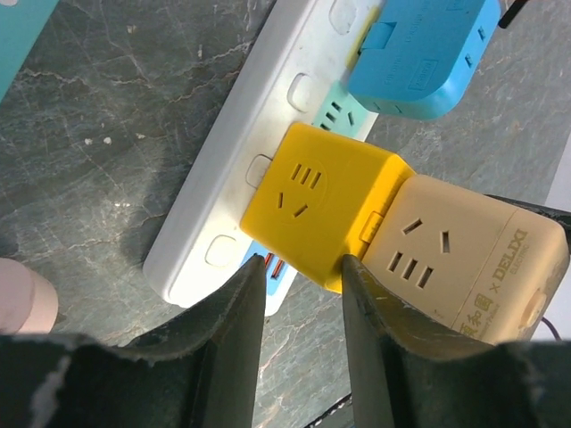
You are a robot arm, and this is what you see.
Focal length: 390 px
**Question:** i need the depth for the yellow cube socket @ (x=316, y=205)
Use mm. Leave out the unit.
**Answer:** 160

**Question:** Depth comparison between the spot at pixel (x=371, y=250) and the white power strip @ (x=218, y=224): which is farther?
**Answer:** white power strip @ (x=218, y=224)

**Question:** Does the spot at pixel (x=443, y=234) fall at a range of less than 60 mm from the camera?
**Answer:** No.

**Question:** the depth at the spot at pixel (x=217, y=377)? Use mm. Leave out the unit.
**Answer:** 63

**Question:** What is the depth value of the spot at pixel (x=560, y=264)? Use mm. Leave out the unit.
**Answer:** 121

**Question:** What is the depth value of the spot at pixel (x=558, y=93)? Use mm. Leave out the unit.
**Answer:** 497

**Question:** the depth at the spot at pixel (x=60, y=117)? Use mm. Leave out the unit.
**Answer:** 150

